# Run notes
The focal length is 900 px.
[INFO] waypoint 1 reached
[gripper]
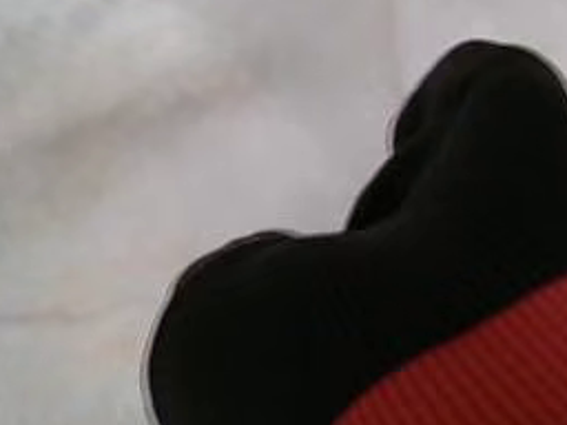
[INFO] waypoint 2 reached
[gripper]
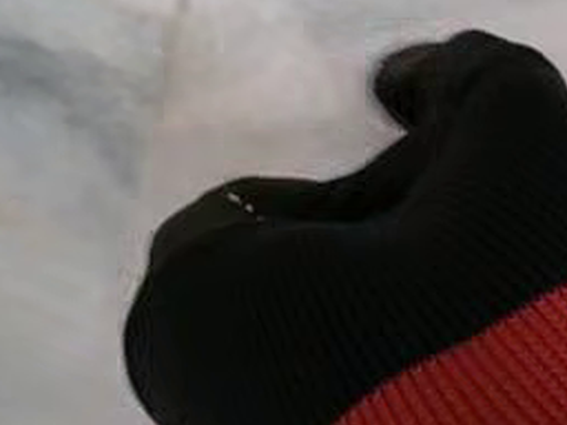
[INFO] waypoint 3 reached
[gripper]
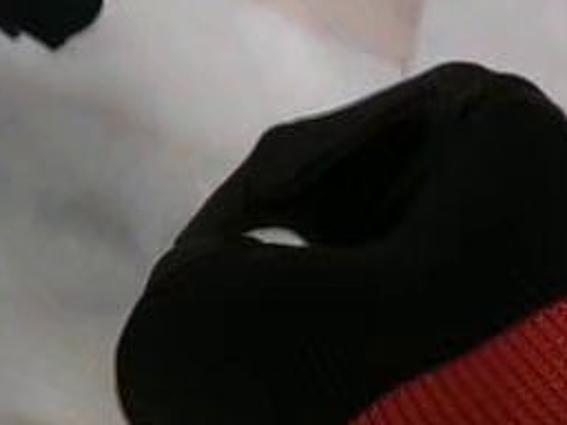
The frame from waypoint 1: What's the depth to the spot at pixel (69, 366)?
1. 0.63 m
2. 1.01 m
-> 1
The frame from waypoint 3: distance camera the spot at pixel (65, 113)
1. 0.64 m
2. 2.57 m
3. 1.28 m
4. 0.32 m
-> 1
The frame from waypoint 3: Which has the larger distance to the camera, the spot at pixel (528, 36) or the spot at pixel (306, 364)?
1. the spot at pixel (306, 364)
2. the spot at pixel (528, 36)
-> 2
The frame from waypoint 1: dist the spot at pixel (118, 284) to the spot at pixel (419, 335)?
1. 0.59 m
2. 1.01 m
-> 1
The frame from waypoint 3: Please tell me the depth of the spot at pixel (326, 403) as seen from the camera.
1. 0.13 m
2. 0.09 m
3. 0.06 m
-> 3
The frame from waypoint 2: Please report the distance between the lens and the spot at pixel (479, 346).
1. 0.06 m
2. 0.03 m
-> 1
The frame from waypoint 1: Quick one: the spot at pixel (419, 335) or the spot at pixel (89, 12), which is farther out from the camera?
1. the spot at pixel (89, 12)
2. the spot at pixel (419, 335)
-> 1
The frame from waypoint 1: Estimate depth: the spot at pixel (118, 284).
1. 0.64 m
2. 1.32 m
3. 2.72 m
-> 1
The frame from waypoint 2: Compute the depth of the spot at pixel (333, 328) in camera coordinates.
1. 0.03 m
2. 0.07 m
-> 2
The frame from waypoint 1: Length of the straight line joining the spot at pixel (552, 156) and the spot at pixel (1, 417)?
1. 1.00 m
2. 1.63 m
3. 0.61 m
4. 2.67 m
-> 3
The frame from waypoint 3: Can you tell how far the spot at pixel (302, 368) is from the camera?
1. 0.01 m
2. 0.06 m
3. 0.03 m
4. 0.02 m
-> 2
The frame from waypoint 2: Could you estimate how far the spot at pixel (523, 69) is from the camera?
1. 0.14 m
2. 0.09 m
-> 2
